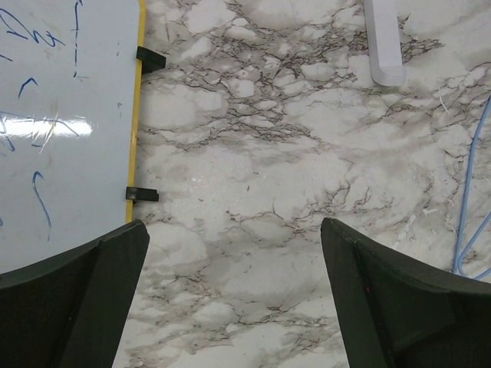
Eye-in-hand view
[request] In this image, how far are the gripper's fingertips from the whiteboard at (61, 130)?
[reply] 21.9 cm.
